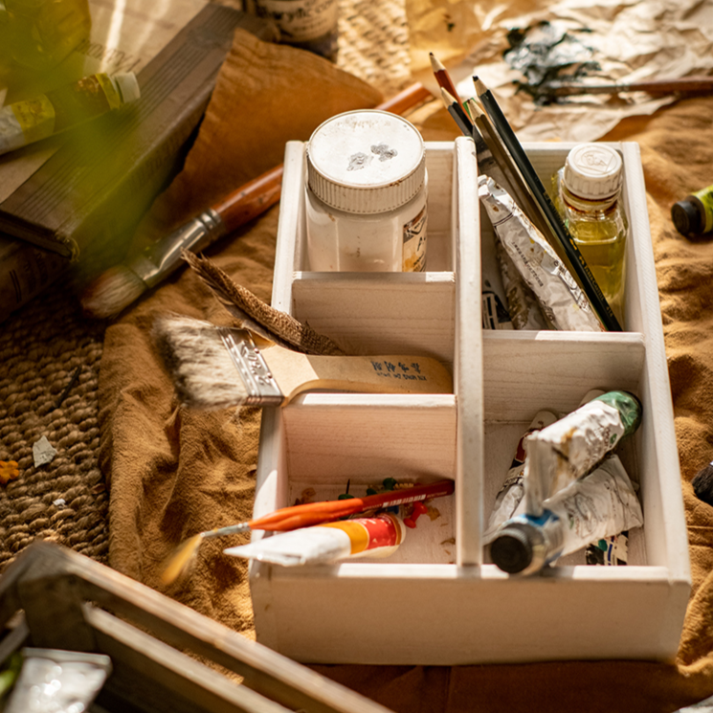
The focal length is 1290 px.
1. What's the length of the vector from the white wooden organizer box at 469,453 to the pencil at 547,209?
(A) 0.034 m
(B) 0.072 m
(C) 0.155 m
C
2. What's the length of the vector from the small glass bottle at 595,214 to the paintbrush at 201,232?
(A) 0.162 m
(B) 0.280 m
B
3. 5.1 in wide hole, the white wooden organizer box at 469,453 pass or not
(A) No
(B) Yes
A
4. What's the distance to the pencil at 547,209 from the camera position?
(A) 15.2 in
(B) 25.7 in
B
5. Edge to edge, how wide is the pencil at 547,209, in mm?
6 mm
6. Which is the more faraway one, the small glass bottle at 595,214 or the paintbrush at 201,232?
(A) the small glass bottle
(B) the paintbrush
B
